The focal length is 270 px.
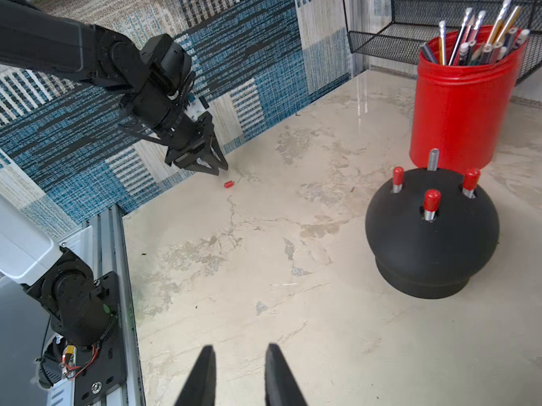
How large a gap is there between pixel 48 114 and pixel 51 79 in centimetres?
6.2

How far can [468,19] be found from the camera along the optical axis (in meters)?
0.394

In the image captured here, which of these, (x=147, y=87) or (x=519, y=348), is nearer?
(x=519, y=348)

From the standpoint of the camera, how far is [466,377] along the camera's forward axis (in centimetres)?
27.5

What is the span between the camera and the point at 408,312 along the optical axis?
325mm

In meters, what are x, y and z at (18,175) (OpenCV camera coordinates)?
(-0.518, -0.053, 0.504)

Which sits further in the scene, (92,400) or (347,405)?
(92,400)

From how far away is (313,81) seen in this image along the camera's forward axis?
0.755 metres

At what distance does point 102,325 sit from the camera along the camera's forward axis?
0.372 m

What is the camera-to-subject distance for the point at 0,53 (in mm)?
229

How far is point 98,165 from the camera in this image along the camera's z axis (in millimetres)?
575

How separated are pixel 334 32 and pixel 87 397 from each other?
84.3 cm

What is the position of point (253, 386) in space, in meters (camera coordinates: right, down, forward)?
(-0.022, 0.195, 0.305)

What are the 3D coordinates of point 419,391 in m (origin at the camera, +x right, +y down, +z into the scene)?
(0.139, 0.169, 0.275)

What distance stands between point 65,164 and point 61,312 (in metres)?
0.352

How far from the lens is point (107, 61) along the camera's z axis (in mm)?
310

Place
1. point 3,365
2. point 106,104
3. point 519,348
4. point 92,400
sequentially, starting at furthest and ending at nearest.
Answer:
point 106,104 > point 3,365 > point 92,400 > point 519,348

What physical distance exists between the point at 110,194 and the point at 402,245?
24.22 inches

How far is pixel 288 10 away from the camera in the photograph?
2.068 ft

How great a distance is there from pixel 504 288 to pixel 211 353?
14.04 inches

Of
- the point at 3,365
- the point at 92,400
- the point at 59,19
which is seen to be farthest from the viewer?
the point at 3,365

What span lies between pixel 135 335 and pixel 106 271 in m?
0.161

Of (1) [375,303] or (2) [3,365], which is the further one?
(2) [3,365]
